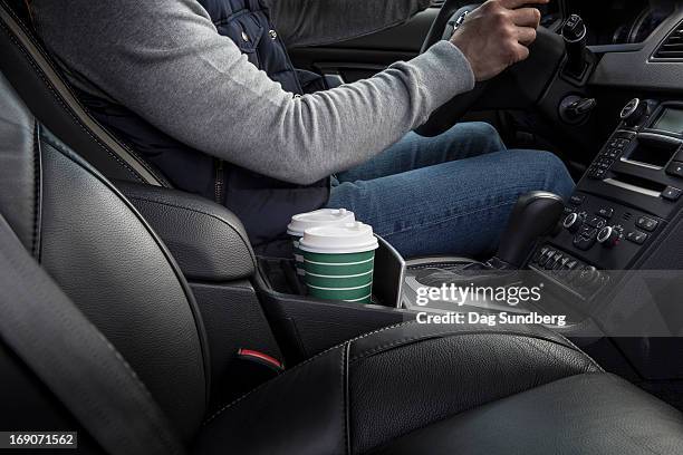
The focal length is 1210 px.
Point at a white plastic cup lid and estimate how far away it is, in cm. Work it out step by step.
Location: (339, 239)
Endpoints: (300, 241), (376, 238)
Span in pixels = sqrt((376 - 300)**2 + (241 - 238)**2) = 76 px
True span ~ 8.6 cm
Distance from the camera = focal length * true span / span in pixels = 1210 * 8.6 / 76 = 136.9 cm
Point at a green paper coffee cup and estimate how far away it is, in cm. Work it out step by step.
Location: (339, 262)
Endpoints: (333, 226), (348, 301)
Span in pixels = sqrt((348 - 333)**2 + (301 - 226)**2) = 76 px
True span ~ 8.7 cm
Distance from the camera = focal length * true span / span in pixels = 1210 * 8.7 / 76 = 138.5 cm
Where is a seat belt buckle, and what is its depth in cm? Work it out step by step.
Location: (260, 359)
Endpoints: (238, 350), (284, 368)
Span in pixels = sqrt((284 - 238)**2 + (368 - 350)**2) = 49 px
True span ~ 5.4 cm
Distance from the camera = focal length * true span / span in pixels = 1210 * 5.4 / 49 = 133.3 cm
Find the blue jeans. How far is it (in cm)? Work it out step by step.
Location: (446, 190)
Endpoints: (328, 205), (567, 174)
Span in pixels = sqrt((567 - 328)**2 + (205 - 174)**2) = 241 px
True span ~ 33.5 cm
Distance from the camera = focal length * true span / span in pixels = 1210 * 33.5 / 241 = 168.2 cm
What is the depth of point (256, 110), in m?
1.369
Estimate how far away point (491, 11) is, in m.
1.507
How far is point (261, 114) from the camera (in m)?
1.373
